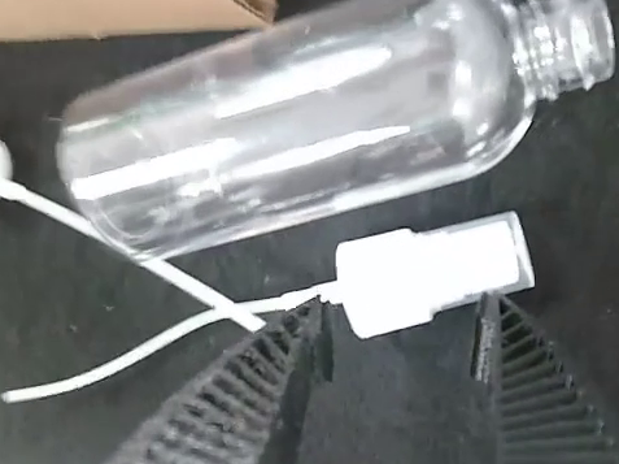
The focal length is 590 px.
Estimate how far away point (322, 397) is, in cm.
15.9
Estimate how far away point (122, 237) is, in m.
0.131
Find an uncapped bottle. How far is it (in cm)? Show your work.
Location: (303, 116)
Opposite edges: (72, 200), (609, 21)
Size in the image = √((609 − 72)² + (200 − 21)²) = 566 px
Actual size ≈ 11.3 cm
Depth = focal length × actual size ÷ size in the image = 590 × 11.3 ÷ 566 = 11.8 cm
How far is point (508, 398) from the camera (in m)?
0.100
